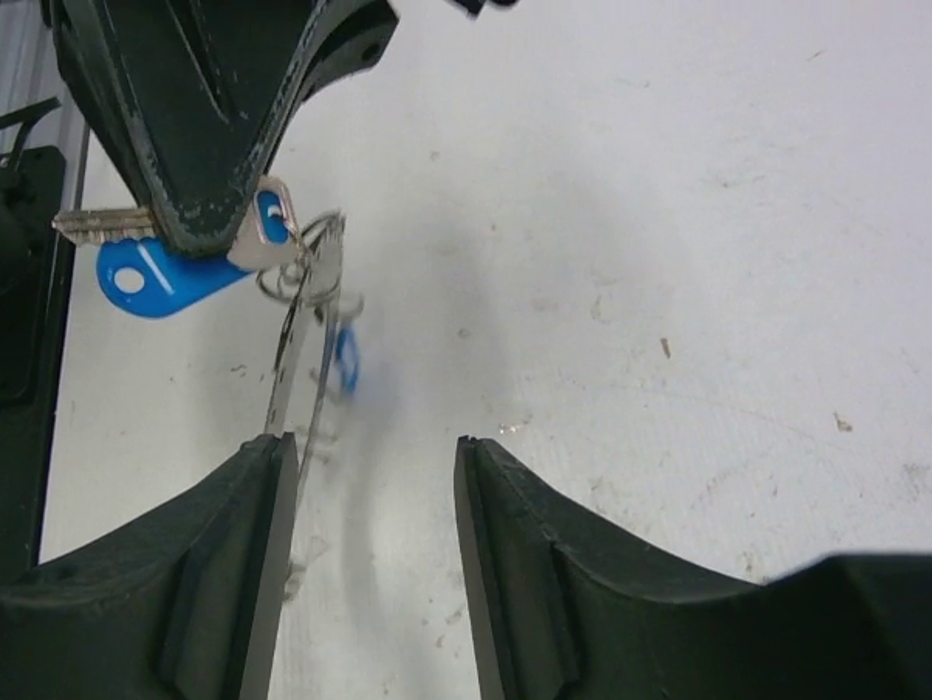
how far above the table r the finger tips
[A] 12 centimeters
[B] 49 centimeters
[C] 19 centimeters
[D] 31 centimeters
[C]
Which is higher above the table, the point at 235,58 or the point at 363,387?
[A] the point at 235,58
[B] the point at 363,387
[A]
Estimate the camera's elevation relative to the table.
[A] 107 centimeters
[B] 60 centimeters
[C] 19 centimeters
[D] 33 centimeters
[D]
